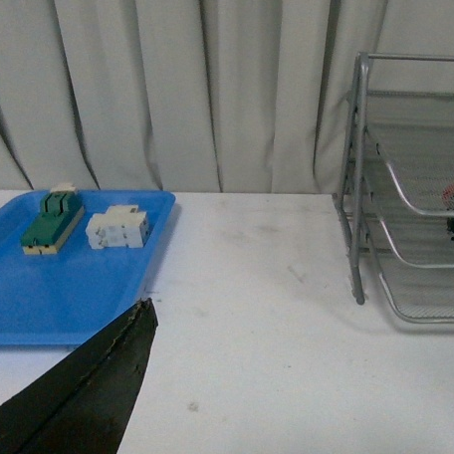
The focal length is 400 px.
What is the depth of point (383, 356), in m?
0.418
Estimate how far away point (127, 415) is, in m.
0.088
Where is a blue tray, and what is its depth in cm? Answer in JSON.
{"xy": [13, 297], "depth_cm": 48.7}
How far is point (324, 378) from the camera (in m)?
0.395
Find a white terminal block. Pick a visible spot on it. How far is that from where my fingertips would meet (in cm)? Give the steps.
Where the fingertips would meet: pixel (308, 304), depth ≈ 10.2 cm
White terminal block: pixel (119, 227), depth ≈ 54.6 cm
Ahead = object depth - fingertip depth = 54.6 - 10.2 = 44.4 cm
Right of the fingertips ≈ -22.0 cm
Down from the fingertips ≈ -1.2 cm
Straight-line distance = √(ahead² + right² + down²) = √(44.4² + (-22.0)² + (-1.2)²) = 49.6 cm
